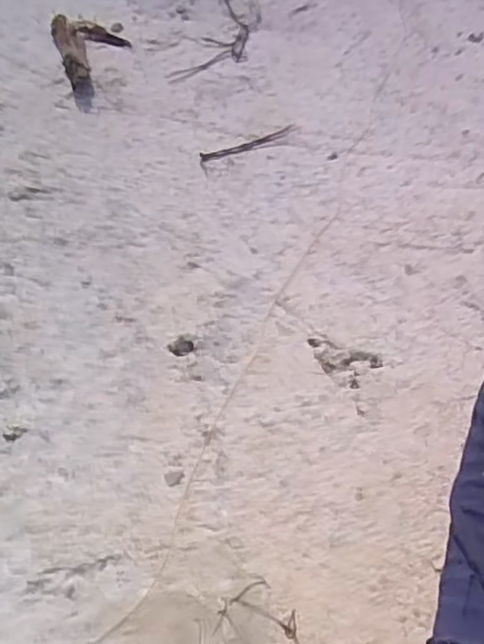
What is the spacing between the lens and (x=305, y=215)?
64.4 centimetres

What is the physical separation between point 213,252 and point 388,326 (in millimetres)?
181

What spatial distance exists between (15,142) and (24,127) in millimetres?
25

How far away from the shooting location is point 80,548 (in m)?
0.50

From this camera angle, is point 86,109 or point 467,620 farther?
point 86,109

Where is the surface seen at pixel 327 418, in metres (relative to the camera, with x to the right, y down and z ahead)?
(0.069, 0.077, 0.526)

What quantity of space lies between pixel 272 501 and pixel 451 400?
0.536 feet

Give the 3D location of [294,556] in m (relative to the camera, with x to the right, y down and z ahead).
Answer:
(0.038, 0.169, 0.475)

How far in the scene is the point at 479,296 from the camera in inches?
22.49

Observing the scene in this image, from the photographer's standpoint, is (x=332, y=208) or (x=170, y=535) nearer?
(x=170, y=535)

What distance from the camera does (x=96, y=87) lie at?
0.78 meters

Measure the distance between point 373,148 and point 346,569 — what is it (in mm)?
422

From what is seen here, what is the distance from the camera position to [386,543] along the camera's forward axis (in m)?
0.47

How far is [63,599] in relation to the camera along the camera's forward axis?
0.48 m

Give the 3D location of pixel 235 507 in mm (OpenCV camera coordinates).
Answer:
(-4, 139, 500)

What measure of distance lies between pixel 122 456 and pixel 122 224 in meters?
0.24

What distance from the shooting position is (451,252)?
0.60 m

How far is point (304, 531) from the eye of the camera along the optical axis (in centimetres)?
48.3

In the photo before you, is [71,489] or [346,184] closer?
[71,489]

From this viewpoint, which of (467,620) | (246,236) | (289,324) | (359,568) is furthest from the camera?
(246,236)

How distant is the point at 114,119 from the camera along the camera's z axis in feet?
2.46

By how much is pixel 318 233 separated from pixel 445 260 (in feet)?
0.40

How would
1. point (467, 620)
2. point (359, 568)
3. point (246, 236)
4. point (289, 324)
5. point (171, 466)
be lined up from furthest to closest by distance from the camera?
point (246, 236)
point (289, 324)
point (171, 466)
point (359, 568)
point (467, 620)
